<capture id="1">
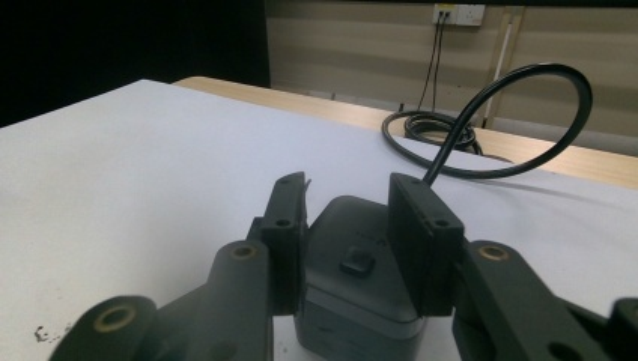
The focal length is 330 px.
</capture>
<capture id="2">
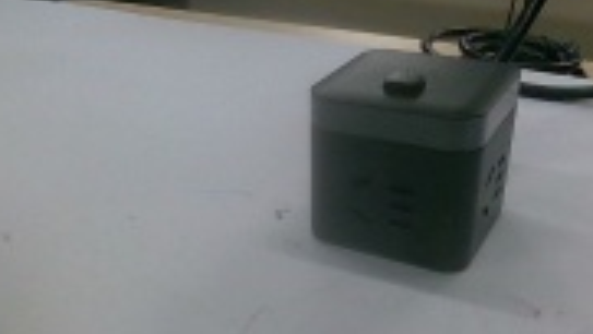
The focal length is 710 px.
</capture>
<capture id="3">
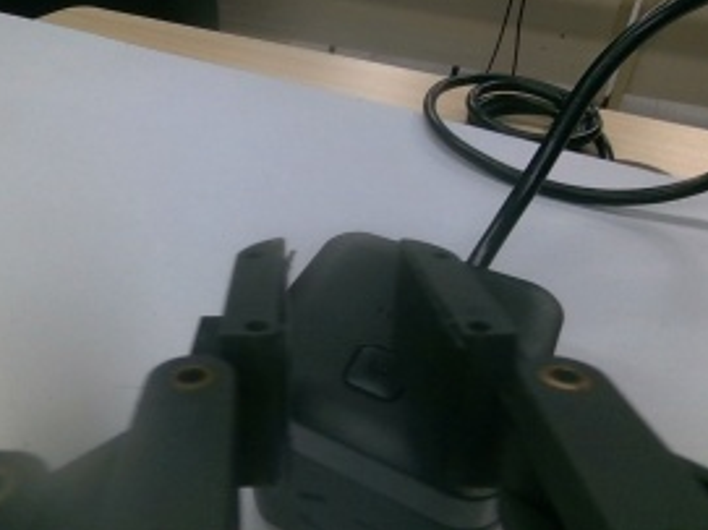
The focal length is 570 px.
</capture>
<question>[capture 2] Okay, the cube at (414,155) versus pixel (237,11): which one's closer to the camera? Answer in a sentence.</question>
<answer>The cube at (414,155) is nearer the lens.</answer>
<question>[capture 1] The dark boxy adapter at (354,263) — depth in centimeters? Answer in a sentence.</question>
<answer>It's roughly 13.1 centimetres from the lens.</answer>
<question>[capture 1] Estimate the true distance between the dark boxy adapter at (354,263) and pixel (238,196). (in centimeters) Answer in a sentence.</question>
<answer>They're about 16.3 centimetres apart.</answer>
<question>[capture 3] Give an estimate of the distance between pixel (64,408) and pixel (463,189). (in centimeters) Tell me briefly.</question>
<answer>Roughly 19.0 centimetres in a straight line.</answer>
